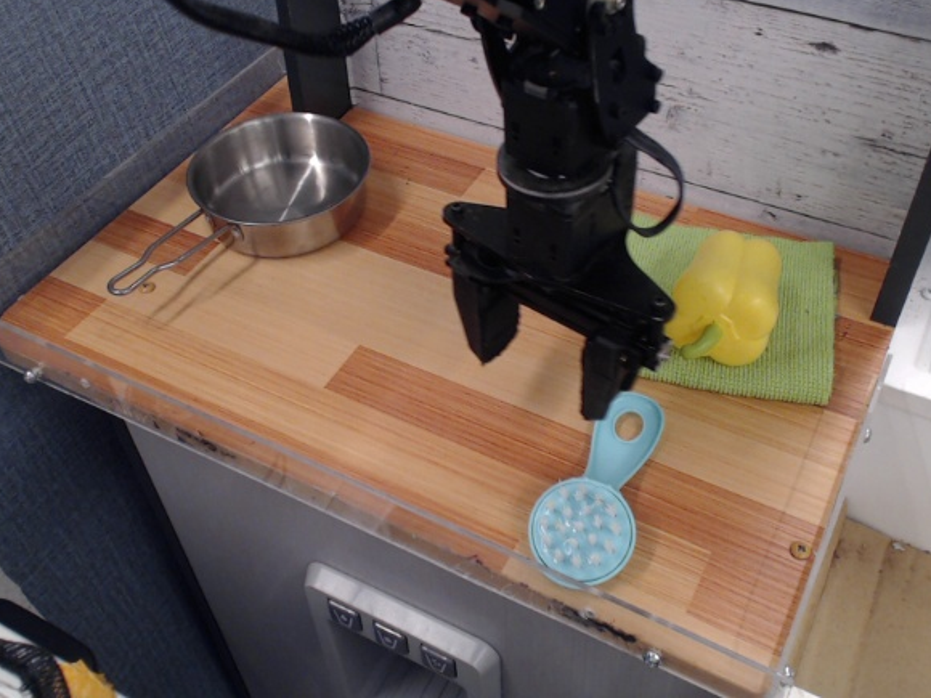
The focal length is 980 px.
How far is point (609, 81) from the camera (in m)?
0.30
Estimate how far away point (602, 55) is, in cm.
28.7
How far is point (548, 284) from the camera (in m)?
0.36
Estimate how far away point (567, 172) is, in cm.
32.2
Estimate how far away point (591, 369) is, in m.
0.37
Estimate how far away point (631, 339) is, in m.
0.36
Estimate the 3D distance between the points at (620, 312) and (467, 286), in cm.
6.5
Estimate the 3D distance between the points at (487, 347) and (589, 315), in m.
0.06
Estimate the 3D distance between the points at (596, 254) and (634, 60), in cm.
8.2
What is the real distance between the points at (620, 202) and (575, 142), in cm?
5.6
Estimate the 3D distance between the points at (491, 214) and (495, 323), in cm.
5.1
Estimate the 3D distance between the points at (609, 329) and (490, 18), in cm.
12.0
